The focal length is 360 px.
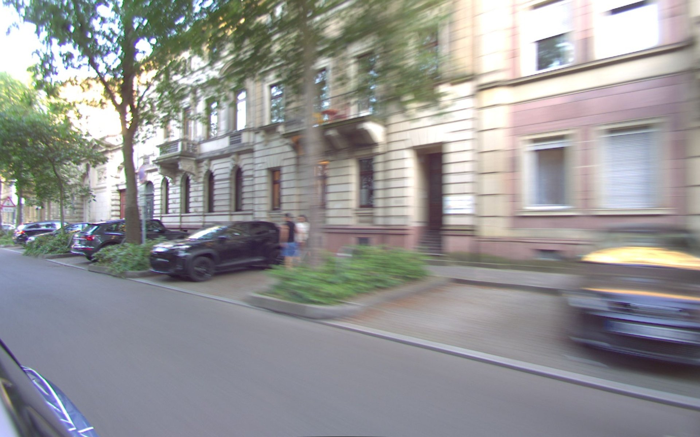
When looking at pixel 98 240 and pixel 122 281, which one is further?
pixel 98 240

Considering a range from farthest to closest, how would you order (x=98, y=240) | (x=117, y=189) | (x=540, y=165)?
(x=117, y=189)
(x=98, y=240)
(x=540, y=165)

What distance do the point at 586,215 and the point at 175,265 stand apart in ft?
33.8

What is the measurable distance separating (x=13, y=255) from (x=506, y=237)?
23.7m

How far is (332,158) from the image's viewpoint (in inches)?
552

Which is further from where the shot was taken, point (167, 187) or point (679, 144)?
point (167, 187)

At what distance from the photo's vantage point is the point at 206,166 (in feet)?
64.5

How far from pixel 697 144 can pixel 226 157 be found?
17433 millimetres

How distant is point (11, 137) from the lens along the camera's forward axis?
16.2 metres

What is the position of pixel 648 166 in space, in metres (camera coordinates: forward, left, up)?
(8.34, -6.96, 1.14)

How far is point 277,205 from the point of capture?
54.5ft

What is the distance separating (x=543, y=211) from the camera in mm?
9472

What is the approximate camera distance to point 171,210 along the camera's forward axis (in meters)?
22.3

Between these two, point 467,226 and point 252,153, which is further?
point 252,153

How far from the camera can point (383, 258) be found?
26.0 feet

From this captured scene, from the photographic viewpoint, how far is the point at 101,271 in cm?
1161

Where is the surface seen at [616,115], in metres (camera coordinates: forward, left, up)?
(8.61, -6.44, 2.35)

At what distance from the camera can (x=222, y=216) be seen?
61.8 feet

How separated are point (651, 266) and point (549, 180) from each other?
661 centimetres

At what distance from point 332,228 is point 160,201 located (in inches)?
582

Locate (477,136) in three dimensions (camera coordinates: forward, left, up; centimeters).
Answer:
(1065, -389, 230)

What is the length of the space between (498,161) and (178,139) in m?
18.7

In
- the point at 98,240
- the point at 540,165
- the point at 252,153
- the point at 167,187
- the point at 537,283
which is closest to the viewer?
the point at 537,283
